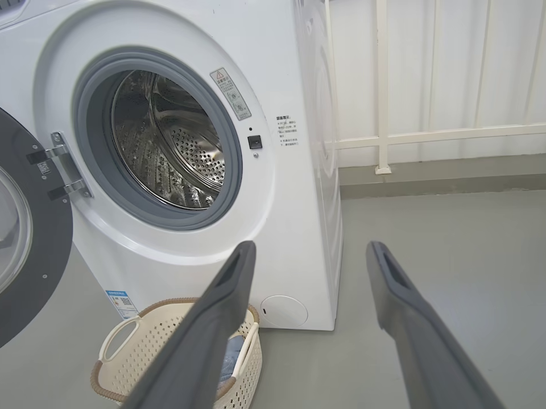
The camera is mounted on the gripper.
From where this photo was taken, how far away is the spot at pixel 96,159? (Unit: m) The camera is 0.547 m from the spot at pixel 96,159.
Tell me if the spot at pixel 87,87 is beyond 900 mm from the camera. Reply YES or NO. NO
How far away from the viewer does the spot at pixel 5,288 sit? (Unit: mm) It's roughly 464 mm from the lens.
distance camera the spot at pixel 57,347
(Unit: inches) I'd say 29.2 in.
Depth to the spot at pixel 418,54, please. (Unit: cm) I'd estimate 97.5 cm.
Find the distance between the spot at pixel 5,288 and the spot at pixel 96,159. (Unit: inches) Roughly 9.8 in.
